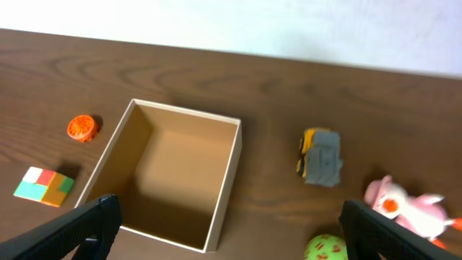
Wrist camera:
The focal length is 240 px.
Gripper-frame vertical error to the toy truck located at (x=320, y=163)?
Down: 12.1 cm
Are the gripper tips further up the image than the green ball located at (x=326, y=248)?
Yes
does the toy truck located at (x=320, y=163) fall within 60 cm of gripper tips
Yes
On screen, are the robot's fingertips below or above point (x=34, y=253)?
Above
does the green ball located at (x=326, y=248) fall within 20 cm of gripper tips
No
